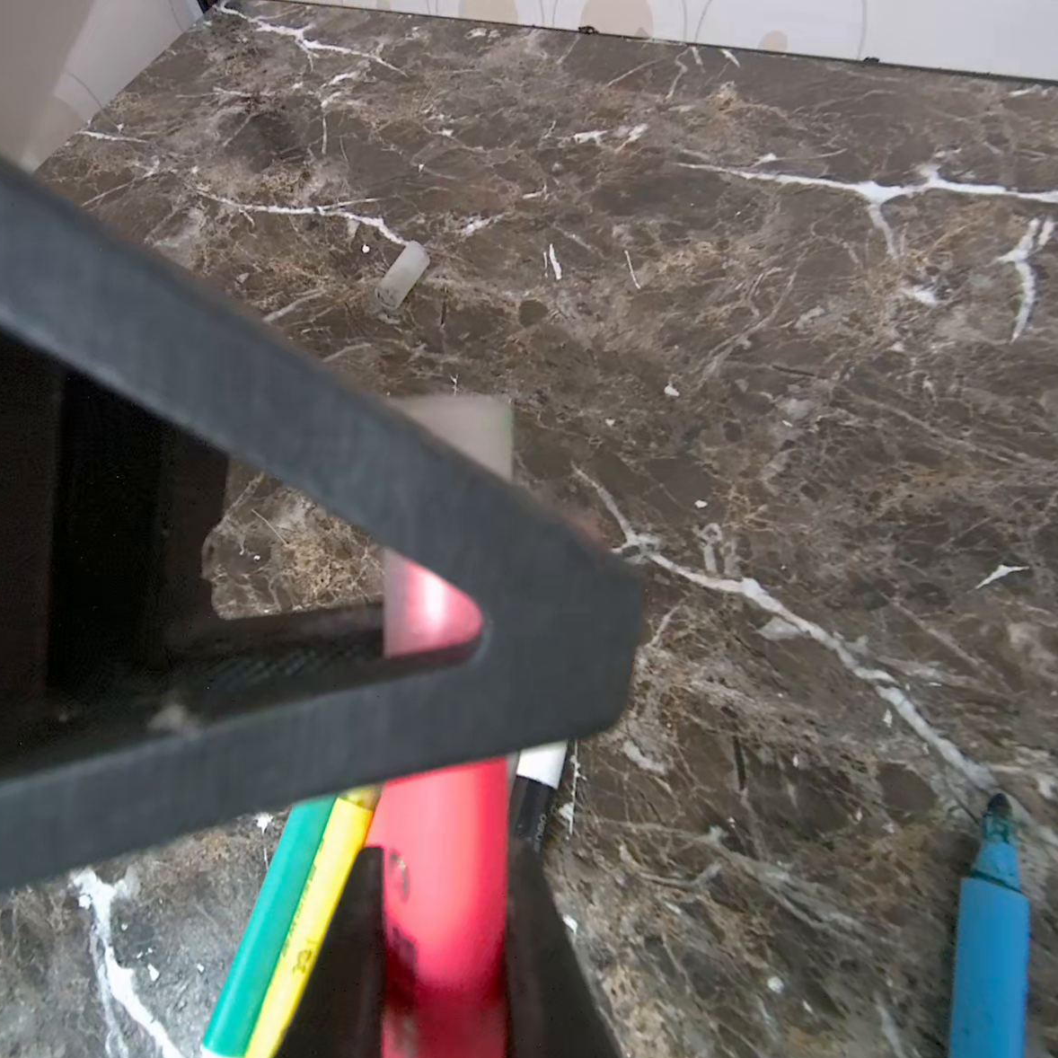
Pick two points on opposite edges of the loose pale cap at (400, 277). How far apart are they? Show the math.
Real span ≈ 4.1 cm
Endpoints: (380, 307), (423, 246)
Apparent span = √((423 - 380)² + (307 - 246)²) = 75 px
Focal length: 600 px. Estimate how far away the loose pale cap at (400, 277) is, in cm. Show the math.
Distance = focal length × real span / apparent span = 600 × 4.1 / 75 = 32.8 cm
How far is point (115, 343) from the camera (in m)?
0.045
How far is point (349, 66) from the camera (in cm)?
47.2
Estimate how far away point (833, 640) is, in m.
0.219
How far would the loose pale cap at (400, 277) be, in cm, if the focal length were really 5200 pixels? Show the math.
Distance = focal length × real span / apparent span = 5200 × 4.1 / 75 = 284.3 cm
